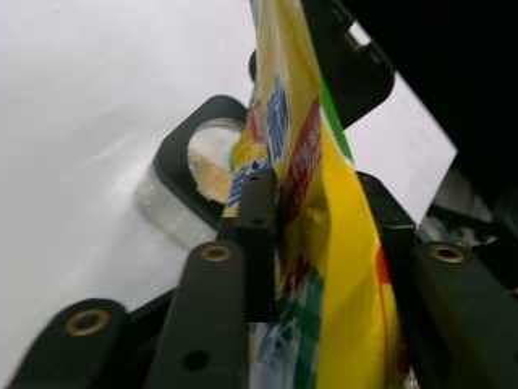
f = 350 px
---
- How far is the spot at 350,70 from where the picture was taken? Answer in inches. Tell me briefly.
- Roughly 7.6 inches from the viewpoint.
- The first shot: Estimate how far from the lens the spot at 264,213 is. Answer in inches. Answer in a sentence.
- The camera is 3.3 inches from the spot at 264,213.
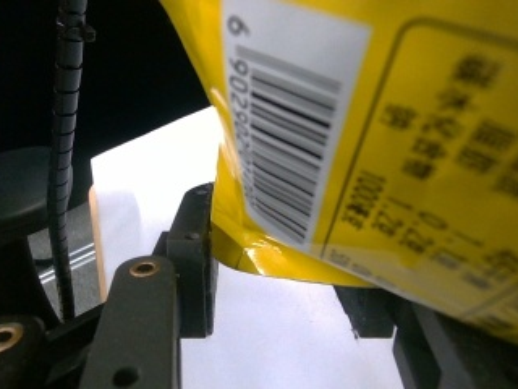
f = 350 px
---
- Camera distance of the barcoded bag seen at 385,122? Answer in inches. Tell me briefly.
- Somewhere near 1.7 inches.
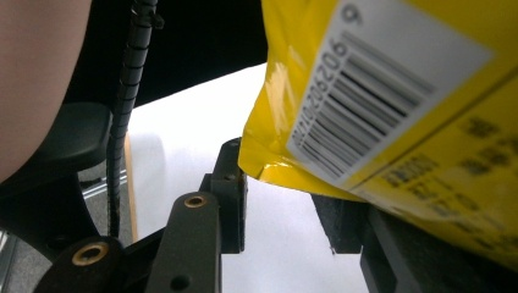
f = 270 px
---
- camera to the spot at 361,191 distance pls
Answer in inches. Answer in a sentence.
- It's about 2.4 inches away.
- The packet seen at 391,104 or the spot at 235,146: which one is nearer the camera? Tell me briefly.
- Closer: the packet seen at 391,104
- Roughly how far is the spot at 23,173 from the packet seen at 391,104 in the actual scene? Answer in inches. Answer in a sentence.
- It's about 10.6 inches.
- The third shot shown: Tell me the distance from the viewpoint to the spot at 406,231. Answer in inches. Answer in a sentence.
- It's about 2.4 inches away.
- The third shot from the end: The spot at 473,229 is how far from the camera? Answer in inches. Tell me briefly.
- Maybe 51.6 inches.
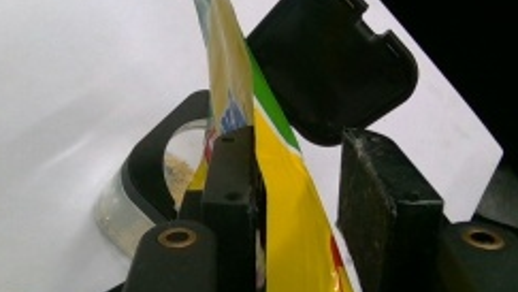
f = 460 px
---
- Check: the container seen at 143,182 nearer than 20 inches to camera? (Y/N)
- Y
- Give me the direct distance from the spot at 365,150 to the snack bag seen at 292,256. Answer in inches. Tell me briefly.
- Straight line: 1.1 inches.
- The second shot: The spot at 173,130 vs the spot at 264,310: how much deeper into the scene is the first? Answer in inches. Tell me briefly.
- Looks like 6.0 inches.
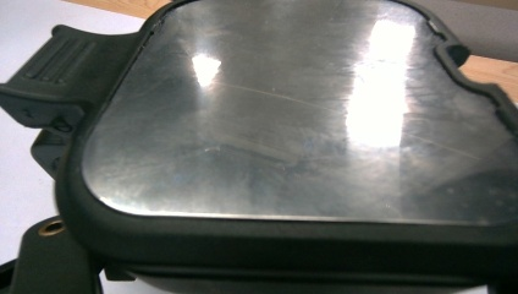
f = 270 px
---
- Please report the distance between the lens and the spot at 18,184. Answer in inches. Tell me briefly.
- Estimated at 5.4 inches.
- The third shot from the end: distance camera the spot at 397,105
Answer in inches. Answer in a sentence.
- I'd say 1.6 inches.
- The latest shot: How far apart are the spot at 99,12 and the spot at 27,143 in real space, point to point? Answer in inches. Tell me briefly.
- roughly 6.4 inches
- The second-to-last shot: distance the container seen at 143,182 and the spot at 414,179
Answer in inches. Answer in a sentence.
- That's roughly 5.8 inches.
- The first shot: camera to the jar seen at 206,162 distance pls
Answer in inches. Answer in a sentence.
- The jar seen at 206,162 sits about 11.5 inches away.
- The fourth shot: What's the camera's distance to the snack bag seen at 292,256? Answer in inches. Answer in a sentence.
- I'd estimate 3.4 inches.
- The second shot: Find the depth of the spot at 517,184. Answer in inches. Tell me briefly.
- Around 1.9 inches.
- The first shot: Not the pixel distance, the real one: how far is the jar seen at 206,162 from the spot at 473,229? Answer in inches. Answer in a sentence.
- I'd say 53.0 inches.
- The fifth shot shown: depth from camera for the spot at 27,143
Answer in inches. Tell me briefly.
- 6.1 inches, roughly.
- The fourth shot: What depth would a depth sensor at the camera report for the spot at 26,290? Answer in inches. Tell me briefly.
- Approximately 9.4 inches.
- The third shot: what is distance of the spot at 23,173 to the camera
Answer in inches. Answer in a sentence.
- Its depth is about 8.2 inches.
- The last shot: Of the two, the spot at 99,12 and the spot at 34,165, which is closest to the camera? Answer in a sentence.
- The nearer one is the spot at 34,165.
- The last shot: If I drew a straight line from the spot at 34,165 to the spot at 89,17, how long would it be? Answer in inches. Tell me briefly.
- Roughly 6.8 inches.
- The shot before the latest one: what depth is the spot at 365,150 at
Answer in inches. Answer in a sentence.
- The camera is 3.8 inches from the spot at 365,150.
